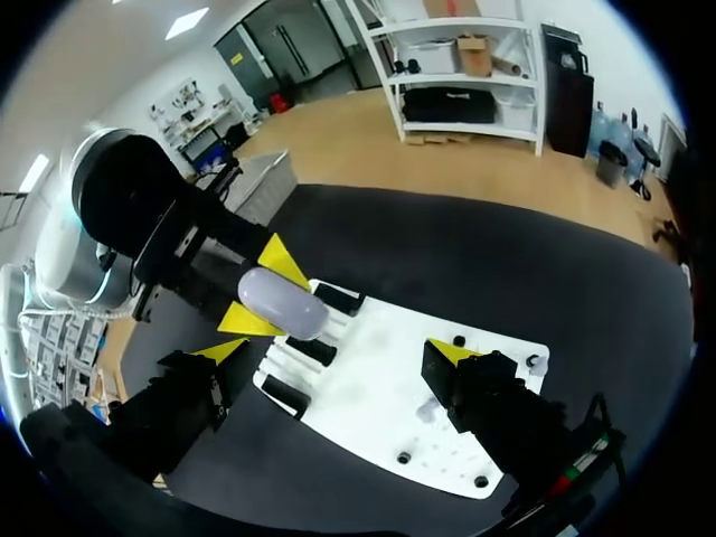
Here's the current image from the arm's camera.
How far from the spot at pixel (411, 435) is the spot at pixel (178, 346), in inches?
16.4
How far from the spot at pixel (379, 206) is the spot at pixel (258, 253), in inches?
9.9
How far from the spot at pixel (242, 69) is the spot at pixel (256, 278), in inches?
192.2
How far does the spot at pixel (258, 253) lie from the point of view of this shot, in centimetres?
13.8
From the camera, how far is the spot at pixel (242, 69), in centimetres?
297.1
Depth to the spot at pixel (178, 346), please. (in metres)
0.347
